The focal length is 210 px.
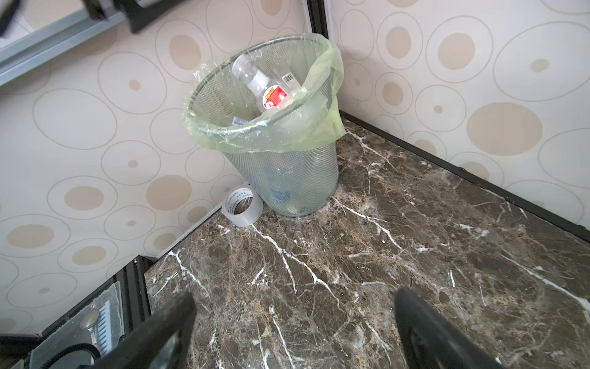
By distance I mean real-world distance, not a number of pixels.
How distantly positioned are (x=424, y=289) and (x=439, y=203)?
17.1 centimetres

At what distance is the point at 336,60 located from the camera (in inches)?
11.62

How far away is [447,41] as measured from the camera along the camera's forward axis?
36.1cm

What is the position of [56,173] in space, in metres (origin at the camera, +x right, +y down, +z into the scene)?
(-0.451, -0.015, 0.389)

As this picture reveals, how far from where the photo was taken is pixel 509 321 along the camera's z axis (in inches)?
12.09

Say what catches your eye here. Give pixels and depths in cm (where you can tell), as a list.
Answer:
- clear tape roll [243,208]
- bin [287,172]: 37.4 cm
- red label [271,92]: 37.0 cm

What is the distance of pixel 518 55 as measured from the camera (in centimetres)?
30.4

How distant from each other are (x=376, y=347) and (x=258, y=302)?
223 mm

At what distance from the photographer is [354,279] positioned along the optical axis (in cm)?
39.6

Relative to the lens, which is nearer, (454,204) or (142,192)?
(454,204)

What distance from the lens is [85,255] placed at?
0.493m

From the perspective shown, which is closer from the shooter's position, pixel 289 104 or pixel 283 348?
pixel 289 104

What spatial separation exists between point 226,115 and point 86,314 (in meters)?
0.581

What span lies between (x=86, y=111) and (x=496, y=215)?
2.552ft

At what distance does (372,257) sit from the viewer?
1.340 feet

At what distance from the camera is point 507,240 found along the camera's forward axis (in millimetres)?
363

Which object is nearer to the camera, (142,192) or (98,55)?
(98,55)

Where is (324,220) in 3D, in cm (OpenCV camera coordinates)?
(6.9, 8.3, 48.0)
